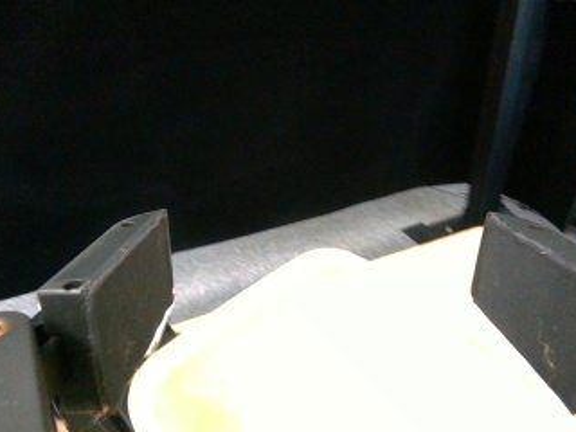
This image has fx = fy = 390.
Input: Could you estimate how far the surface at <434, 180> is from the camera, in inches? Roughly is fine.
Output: Roughly 57 inches from the viewpoint.
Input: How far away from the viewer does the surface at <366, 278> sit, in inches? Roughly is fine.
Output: 10 inches or so.
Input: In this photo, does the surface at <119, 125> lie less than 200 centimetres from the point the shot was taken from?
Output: yes
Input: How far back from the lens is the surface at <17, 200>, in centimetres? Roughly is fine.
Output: Estimated at 93 centimetres.
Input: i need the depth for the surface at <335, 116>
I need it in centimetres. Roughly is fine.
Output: It's 115 centimetres away.
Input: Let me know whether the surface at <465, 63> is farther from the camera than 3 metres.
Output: no
